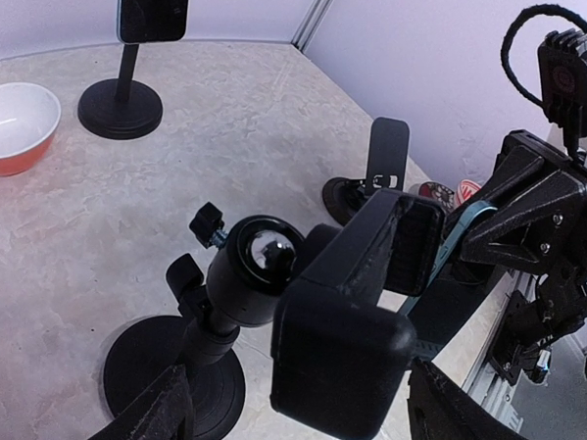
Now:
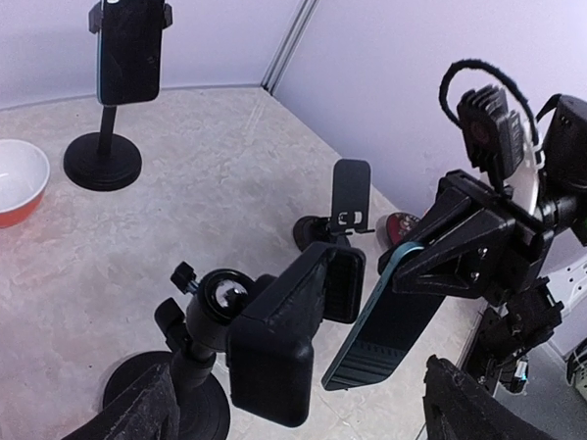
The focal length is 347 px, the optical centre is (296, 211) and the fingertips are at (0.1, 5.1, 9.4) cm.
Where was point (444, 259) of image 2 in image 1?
[520, 223]
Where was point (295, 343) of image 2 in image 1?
[392, 326]
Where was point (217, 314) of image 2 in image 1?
[252, 275]
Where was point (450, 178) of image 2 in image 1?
[516, 137]
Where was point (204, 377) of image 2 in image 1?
[222, 354]
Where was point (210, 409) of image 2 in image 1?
[223, 382]
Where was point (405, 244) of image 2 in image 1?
[476, 203]
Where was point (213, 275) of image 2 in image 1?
[248, 223]
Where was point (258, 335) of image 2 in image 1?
[332, 312]
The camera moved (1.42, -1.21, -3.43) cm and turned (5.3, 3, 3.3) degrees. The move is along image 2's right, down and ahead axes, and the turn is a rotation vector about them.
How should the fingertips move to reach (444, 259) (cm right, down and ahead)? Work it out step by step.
Same point in image 1: (520, 223)
Lens distortion: too large to triangulate
Depth ≈ 19.8 cm
Right of the camera ≈ 9.1 cm
Down from the camera ≈ 2.9 cm
Offset = (right, down, depth) - fingertips = (9.1, 2.9, 19.8) - (0.1, 5.1, 9.4) = (9.0, -2.2, 10.4) cm
Between the fingers? no
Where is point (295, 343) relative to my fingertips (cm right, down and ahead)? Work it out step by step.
Same point in image 1: (392, 326)
Lens distortion: small
With the camera's turn undone = (392, 326) rotated by (-5.3, -3, -3.3) degrees = (383, 356)
Parallax in x = 383 - 295 = 88 px
Pixels from centre = 383 - 296 = 87 px
Depth = (focal length × move right - pixels from centre × move ahead) / parallax = (347 × 1.42 - 87 × (-3.43)) / 88 = (492.74 - (-298.41)) / 88 = 791.15 / 88 = 9.0 cm
Right of the camera ≈ 0.0 cm
Down from the camera ≈ 3.6 cm
Offset = (right, down, depth) - fingertips = (0.0, 3.6, 9.0) - (0.1, 5.1, 9.4) = (-0.1, -1.5, -0.4) cm
Between the fingers? maybe
